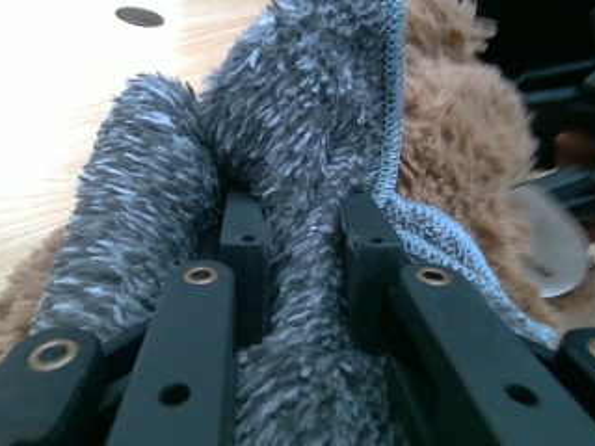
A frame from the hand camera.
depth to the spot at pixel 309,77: 10.2 cm
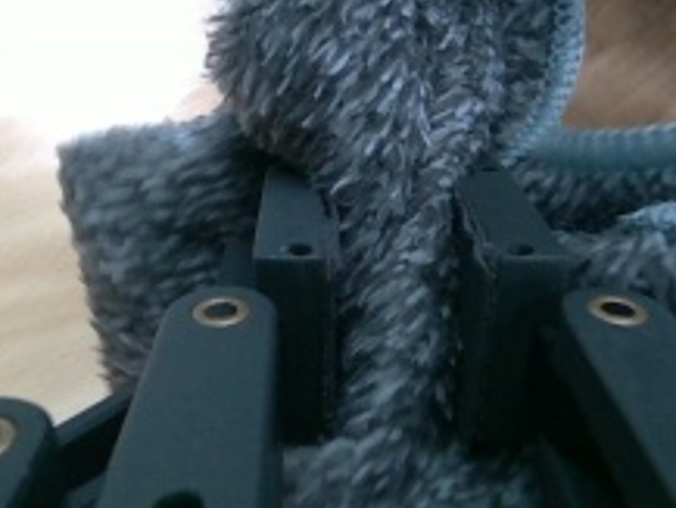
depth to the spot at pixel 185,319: 7.4 cm
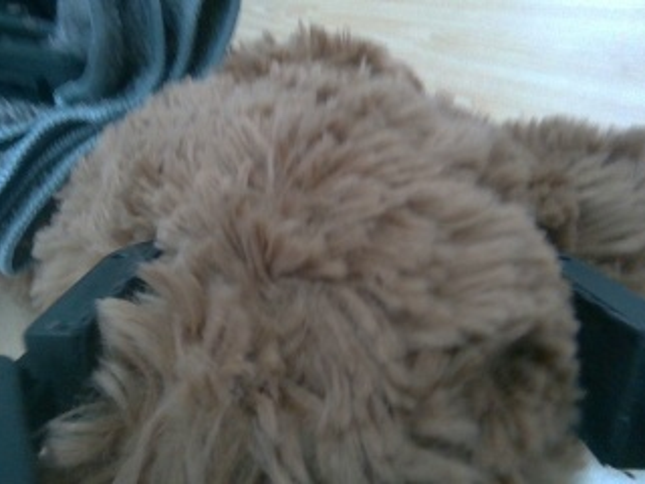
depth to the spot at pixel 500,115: 24.2 cm
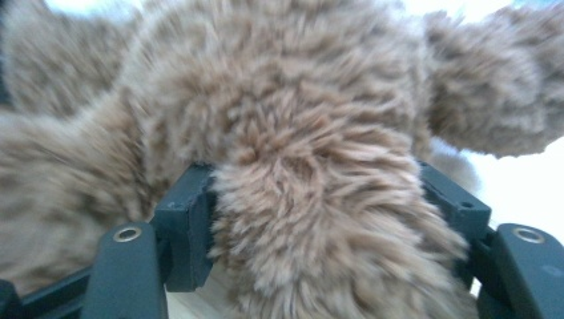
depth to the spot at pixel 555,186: 16.8 cm
